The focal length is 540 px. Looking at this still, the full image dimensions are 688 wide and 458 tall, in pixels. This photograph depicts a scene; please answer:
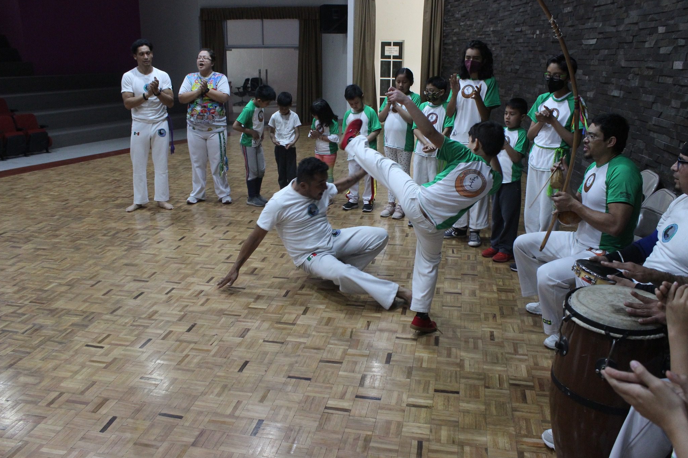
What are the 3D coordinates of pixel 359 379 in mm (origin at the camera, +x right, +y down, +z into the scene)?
(79, 756, 2693)

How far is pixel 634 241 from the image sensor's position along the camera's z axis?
3120 millimetres

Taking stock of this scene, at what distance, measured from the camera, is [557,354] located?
2.05m

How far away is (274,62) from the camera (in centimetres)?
1485

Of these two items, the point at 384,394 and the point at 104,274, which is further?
the point at 104,274

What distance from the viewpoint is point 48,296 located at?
11.7 feet

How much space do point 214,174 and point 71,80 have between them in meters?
7.24

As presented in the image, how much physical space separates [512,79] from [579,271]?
5966mm

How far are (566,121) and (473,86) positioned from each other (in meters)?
0.96

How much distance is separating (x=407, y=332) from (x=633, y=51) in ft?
10.7

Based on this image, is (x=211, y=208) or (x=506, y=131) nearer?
(x=506, y=131)

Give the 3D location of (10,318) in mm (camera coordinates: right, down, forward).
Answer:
(-2017, 543, 3262)

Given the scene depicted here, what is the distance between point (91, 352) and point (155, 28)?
11965 mm

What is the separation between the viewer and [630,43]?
15.1ft

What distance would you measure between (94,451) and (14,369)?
2.88ft

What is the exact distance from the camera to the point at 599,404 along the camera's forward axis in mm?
1901

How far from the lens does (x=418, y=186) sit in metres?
3.05

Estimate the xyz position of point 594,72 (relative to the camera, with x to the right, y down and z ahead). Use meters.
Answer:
(2.48, -1.55, 5.33)

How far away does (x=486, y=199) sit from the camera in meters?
4.49

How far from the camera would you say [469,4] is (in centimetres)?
965

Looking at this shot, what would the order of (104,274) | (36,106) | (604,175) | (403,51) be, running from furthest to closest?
(403,51) > (36,106) > (104,274) > (604,175)

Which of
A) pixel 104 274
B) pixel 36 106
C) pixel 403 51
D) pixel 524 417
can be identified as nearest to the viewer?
pixel 524 417

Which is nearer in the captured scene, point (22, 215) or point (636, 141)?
point (636, 141)
